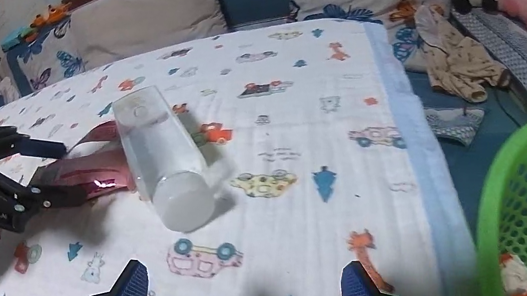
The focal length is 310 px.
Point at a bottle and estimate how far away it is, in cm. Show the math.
Position in the image: (165, 160)
Edges: (133, 176), (195, 145)
Size in the image = sqrt((195 - 133)**2 + (176 - 145)**2) = 69 px
True size ~ 5.1 cm
Distance = focal length * true size / size in the image = 310 * 5.1 / 69 = 22.9 cm
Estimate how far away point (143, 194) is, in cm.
21.5
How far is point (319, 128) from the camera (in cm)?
26.0
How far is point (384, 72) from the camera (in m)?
0.300
